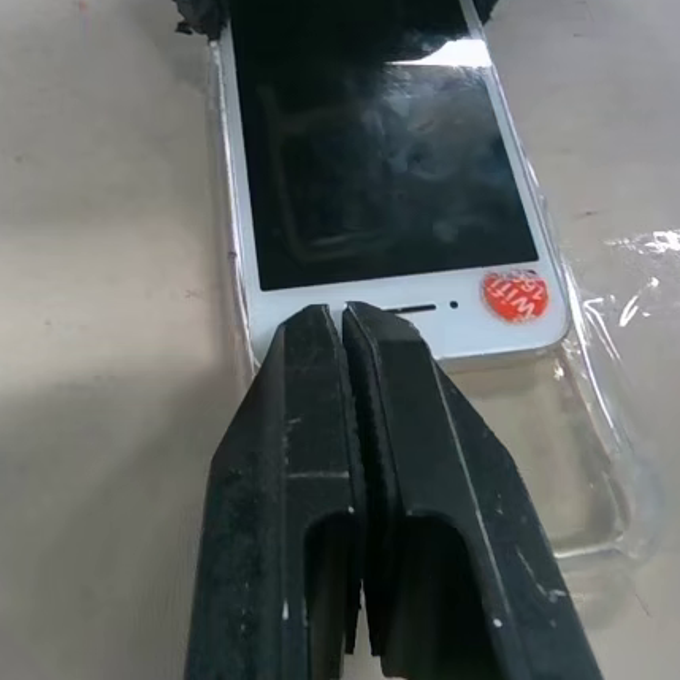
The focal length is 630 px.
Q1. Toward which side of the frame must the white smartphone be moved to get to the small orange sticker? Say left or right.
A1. right

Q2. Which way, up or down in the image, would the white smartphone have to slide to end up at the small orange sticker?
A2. down

